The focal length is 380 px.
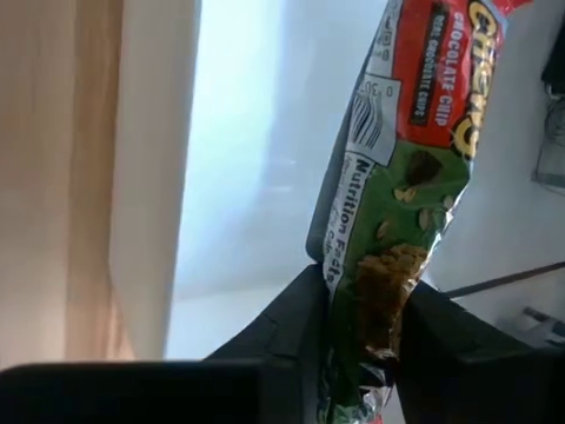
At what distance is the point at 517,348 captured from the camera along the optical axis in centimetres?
5.7

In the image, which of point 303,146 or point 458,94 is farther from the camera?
point 303,146

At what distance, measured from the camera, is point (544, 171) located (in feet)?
7.299

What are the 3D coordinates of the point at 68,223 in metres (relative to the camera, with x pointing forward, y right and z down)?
(0.149, -0.079, 0.004)

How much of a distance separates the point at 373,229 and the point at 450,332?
0.082ft

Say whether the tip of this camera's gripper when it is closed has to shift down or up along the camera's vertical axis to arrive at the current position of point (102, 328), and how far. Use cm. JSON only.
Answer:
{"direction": "down", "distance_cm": 3.1}

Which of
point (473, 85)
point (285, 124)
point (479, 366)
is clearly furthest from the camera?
point (285, 124)

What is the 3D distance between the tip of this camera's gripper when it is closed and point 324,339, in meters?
0.028

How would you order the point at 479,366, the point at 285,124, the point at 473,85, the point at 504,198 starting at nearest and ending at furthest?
the point at 479,366 → the point at 473,85 → the point at 285,124 → the point at 504,198

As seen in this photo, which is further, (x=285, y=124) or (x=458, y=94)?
(x=285, y=124)

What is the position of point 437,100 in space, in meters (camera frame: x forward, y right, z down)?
(0.074, 0.031, -0.022)

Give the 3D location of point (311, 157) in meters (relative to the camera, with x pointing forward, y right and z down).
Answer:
(0.199, 0.015, -0.028)

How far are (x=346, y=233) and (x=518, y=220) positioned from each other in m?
2.588

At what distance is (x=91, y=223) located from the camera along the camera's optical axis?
0.153 meters

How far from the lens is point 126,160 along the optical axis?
0.153m

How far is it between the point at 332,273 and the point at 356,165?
0.079 feet

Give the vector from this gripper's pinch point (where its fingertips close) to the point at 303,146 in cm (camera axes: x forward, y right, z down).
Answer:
(8.6, -0.9, -5.2)

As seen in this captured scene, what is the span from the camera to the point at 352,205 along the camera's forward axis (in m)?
0.080

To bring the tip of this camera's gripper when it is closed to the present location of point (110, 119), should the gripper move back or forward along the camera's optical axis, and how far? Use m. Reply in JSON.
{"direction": "forward", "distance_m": 0.038}

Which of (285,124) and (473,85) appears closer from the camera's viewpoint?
(473,85)

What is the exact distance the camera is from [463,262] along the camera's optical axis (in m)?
1.966

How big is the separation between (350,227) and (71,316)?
0.437 ft

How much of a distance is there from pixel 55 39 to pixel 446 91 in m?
0.125

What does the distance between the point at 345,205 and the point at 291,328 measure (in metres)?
0.029

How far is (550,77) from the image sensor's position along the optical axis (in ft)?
6.267

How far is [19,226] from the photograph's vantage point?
140 millimetres

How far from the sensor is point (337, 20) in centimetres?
18.5
